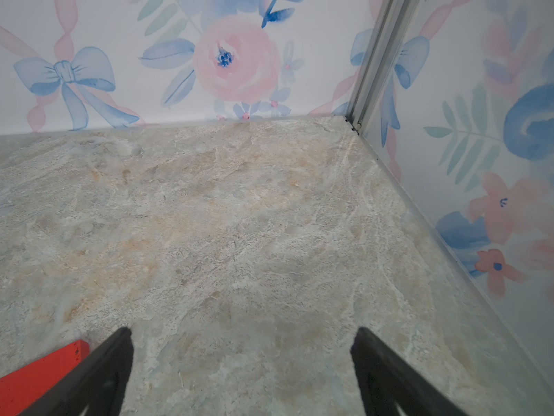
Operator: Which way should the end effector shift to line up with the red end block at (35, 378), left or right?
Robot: It's left for the red end block at (35, 378).
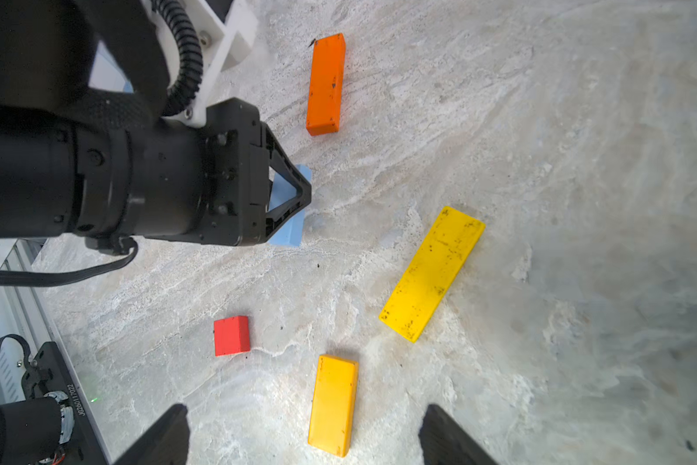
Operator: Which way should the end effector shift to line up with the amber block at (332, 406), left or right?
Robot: It's right for the amber block at (332, 406).
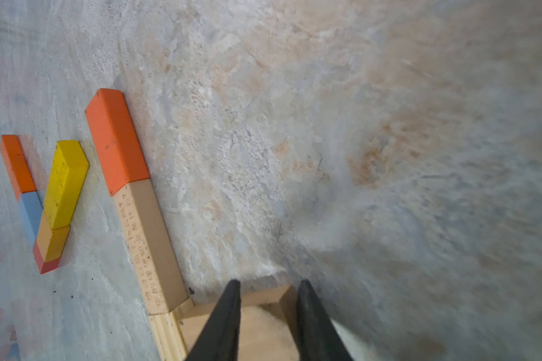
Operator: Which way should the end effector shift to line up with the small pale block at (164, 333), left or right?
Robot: It's left for the small pale block at (164, 333).
